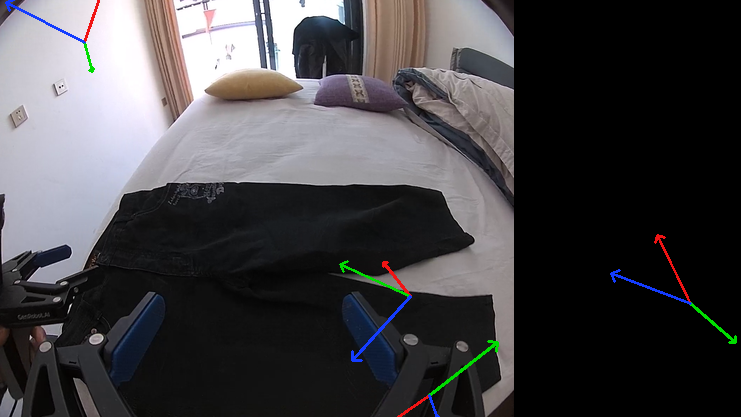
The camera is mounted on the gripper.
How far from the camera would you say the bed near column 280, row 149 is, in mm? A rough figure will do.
About 528 mm.
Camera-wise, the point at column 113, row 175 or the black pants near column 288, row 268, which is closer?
The black pants near column 288, row 268 sits closer.
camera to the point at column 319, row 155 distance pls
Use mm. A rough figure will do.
About 501 mm.
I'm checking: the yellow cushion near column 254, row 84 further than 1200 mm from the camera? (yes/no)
no
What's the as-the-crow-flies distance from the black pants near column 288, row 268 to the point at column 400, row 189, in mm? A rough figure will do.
Roughly 306 mm in a straight line.
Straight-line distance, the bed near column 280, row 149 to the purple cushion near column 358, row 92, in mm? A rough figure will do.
Somewhere around 610 mm.
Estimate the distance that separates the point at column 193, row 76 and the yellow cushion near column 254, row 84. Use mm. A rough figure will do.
1909 mm or so.
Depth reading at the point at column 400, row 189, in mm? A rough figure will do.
374 mm.
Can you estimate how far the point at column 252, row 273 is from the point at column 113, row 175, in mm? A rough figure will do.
It comes to 1572 mm.
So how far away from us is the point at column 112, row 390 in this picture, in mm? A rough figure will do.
Roughly 34 mm.
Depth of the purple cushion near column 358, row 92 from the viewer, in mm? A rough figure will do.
Approximately 795 mm.
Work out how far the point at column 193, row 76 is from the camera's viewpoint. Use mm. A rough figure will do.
I'd estimate 2234 mm.
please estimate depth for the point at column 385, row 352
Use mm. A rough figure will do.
I'd say 58 mm.
